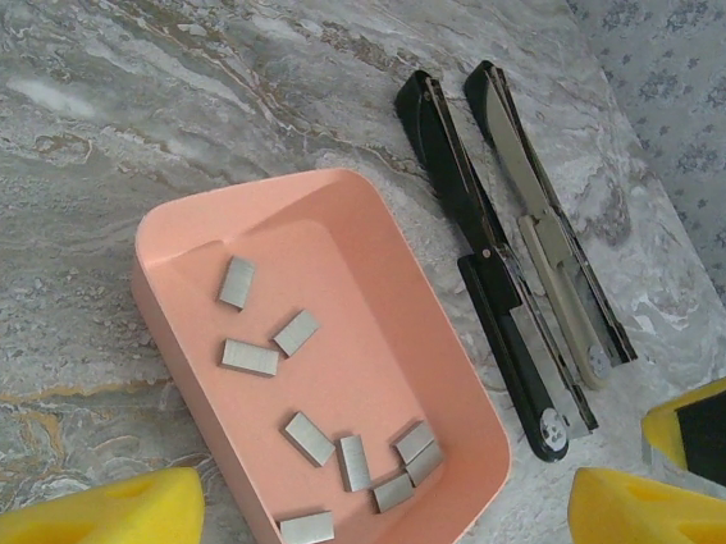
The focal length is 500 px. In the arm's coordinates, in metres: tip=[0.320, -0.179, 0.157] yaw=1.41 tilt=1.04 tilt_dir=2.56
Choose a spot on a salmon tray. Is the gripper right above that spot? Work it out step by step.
Salmon tray: pixel (168, 256)
Going straight down, the gripper lands at: (183, 527)
Offset right in the picture: about -0.027 m
Offset up in the picture: about 0.113 m
Picture right, in the arm's axes = (cos(yaw), sin(yaw)) = (cos(1.41), sin(1.41)) = (0.160, 0.987)
Picture up, in the arm's axes = (-sin(yaw), cos(yaw)) = (-0.987, 0.160)
Move = offset right * picture right + offset up * picture up = -0.027 * (0.160, 0.987) + 0.113 * (-0.987, 0.160) = (-0.116, -0.009) m
Target = tip + move = (0.320, -0.179) + (-0.116, -0.009) = (0.204, -0.188) m
Length of the move = sqrt((-0.116)^2 + (-0.009)^2) = 0.116 m
Lined up (within 0.02 m)? 0.116 >= 0.02, so no
